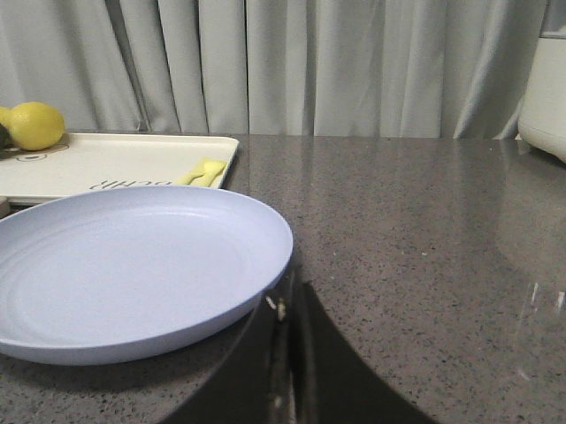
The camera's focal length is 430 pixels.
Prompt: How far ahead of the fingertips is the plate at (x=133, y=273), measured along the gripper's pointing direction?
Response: The plate at (x=133, y=273) is 18.1 centimetres ahead.

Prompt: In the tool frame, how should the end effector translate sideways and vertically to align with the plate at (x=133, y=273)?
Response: Go 11.1 centimetres left and 8.9 centimetres down.

